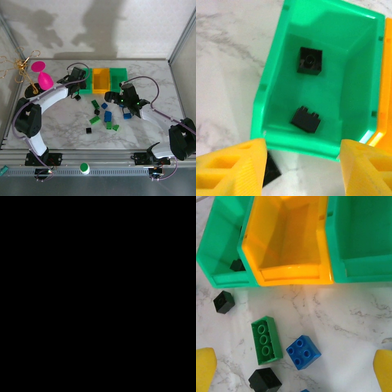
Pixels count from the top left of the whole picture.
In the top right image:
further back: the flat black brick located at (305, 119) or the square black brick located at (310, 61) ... the square black brick
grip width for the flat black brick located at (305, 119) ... 2cm
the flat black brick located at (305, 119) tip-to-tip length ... 3cm
